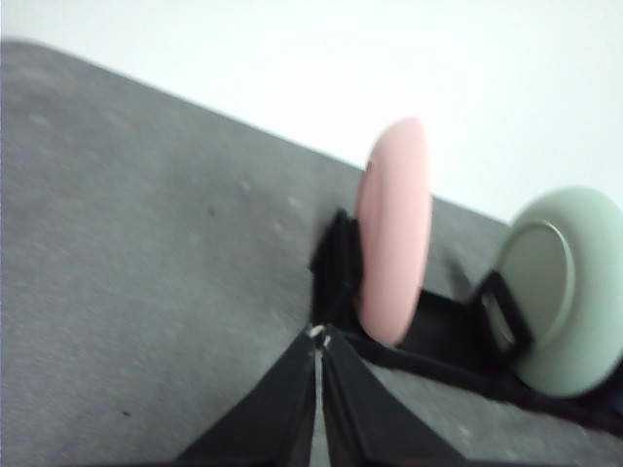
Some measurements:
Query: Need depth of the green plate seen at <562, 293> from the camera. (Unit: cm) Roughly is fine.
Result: ~37 centimetres
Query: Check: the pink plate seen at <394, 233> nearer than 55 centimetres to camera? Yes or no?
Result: yes
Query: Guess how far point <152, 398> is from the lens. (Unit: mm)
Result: ~293 millimetres
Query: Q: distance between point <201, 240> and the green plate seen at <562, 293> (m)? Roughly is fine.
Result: ~0.33 metres
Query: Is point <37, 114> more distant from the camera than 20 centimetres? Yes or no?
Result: yes
